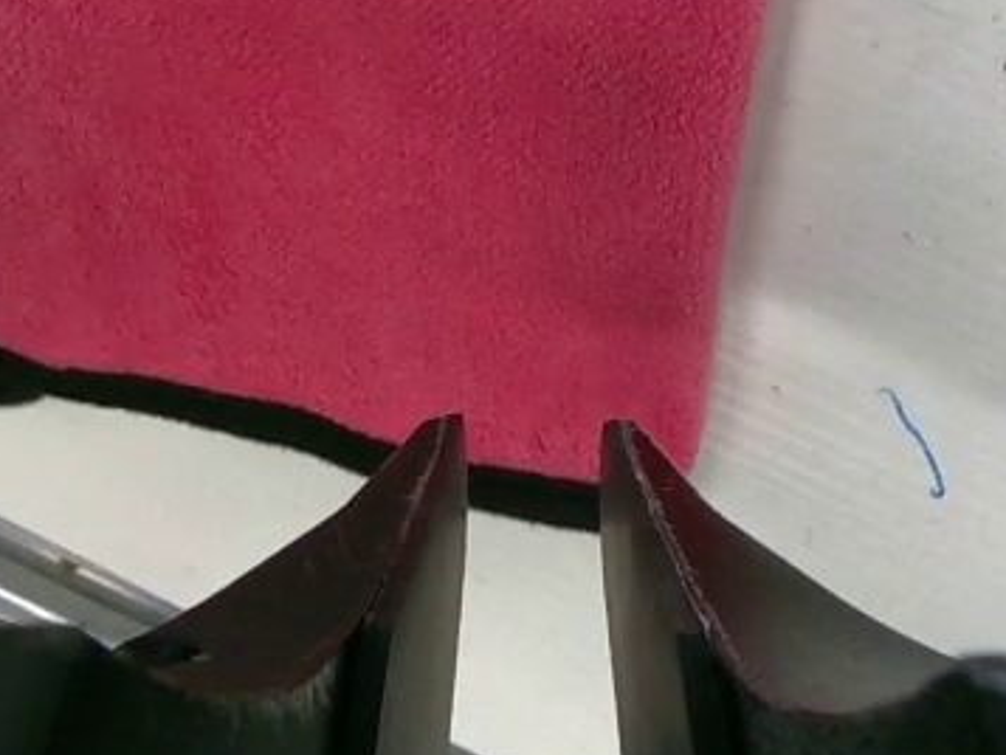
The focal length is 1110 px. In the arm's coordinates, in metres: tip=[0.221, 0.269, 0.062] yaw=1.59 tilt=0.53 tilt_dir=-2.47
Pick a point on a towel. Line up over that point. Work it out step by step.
Towel: pixel (266, 12)
Going straight down, the gripper lands at: (618, 313)
Gap right in the image ~ -0.054 m
Gap up in the image ~ 0.048 m
Image right, in the arm's axes = (cos(yaw), sin(yaw)) = (cos(1.59), sin(1.59)) = (-0.019, 1.000)
Image up, in the arm's axes = (-sin(yaw), cos(yaw)) = (-1.000, -0.019)
Move = gap right * image right + gap up * image up = -0.054 * (-0.019, 1.000) + 0.048 * (-1.000, -0.019) = (-0.047, -0.055) m
New position = tip + move = (0.221, 0.269) + (-0.047, -0.055) = (0.174, 0.214) m
Length of the move = sqrt((-0.047)**2 + (-0.055)**2) = 0.072 m
Lined up already (within 0.02 m)? 0.072 >= 0.02, so no
